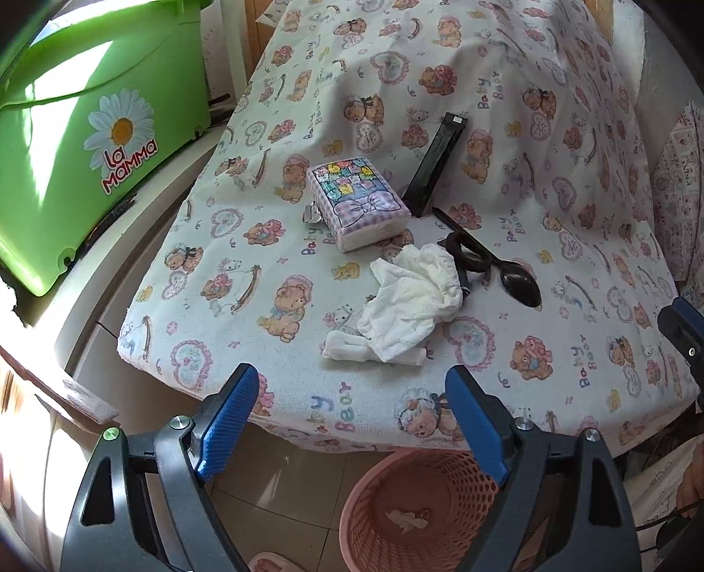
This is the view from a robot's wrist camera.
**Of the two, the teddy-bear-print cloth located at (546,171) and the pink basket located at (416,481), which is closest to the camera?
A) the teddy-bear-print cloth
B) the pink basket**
A

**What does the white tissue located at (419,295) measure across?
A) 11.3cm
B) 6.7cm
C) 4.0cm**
B

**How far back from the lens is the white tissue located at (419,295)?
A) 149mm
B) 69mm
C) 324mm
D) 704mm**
A

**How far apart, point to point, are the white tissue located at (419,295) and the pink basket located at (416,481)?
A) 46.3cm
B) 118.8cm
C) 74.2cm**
A

